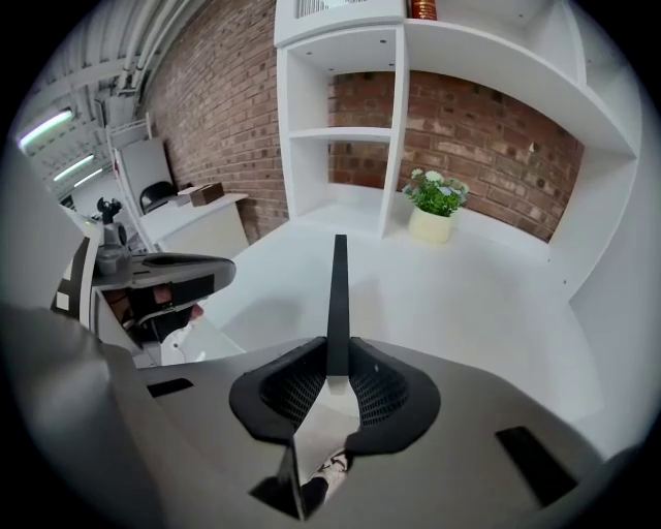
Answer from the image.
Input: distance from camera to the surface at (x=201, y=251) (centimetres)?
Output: About 74.4 cm from the camera.
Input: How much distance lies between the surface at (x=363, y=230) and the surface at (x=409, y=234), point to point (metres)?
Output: approx 0.141 m
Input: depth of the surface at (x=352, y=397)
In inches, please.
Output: 5.7 in, roughly.
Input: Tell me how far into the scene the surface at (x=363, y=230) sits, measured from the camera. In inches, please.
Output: 16.2 in or so.
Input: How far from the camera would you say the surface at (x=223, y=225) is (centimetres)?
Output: That's 81.7 cm.
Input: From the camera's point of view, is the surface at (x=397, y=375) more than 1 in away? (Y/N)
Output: Y
